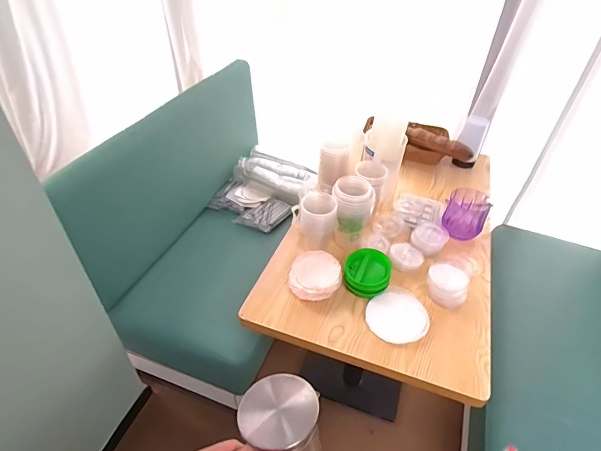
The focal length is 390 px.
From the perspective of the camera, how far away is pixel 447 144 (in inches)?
56.45

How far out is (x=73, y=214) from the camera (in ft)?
3.954

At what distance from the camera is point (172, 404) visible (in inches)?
60.78

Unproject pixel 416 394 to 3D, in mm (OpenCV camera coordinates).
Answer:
(443, 646, 1481)

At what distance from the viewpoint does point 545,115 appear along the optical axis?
1411mm

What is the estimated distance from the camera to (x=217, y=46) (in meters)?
1.947

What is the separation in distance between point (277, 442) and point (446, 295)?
2.333 feet

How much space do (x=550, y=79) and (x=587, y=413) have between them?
1.078m

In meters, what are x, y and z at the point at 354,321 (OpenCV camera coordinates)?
(0.135, 0.240, 0.969)

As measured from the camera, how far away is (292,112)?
7.124 feet

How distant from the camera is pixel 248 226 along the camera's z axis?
1.667m

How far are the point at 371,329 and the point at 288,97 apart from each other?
1.550 metres

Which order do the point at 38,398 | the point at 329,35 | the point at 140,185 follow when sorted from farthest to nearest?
the point at 329,35 > the point at 140,185 > the point at 38,398

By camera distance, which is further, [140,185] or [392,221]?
[140,185]

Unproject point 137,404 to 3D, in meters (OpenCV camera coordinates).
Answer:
(-0.617, 0.676, 1.510)

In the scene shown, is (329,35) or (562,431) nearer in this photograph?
(562,431)

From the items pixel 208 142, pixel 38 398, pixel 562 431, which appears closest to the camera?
pixel 38 398

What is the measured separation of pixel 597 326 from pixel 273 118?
175.6 cm

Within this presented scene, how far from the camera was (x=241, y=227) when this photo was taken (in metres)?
1.702

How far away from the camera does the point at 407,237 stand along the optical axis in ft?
3.873

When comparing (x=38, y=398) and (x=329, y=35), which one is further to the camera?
(x=329, y=35)

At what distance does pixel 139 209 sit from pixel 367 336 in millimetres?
954

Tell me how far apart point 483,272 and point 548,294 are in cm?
52.2
